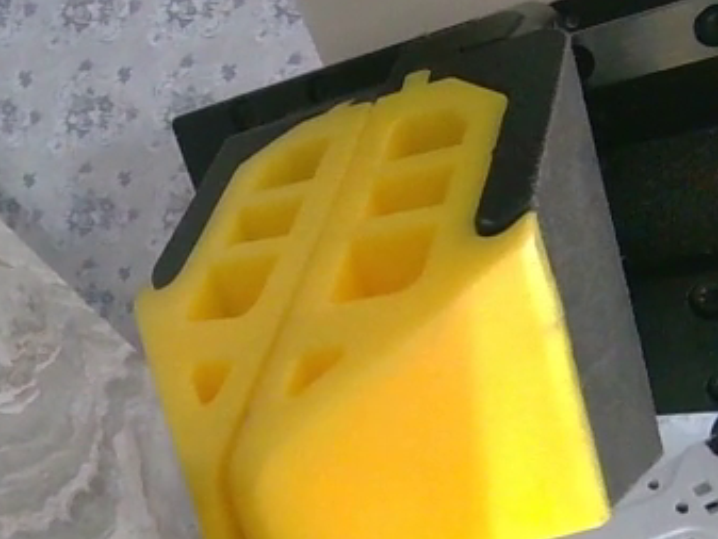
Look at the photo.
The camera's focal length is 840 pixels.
[request] Point column 111, row 9 farther than point column 241, row 188 by?
[reply] Around 524 millimeters, I think.
[request] the depth at point column 461, row 331?
[reply] I'd estimate 71 millimeters.
[request] Looking at this photo, what's the depth of point column 361, row 226?
[reply] That's 84 millimeters.
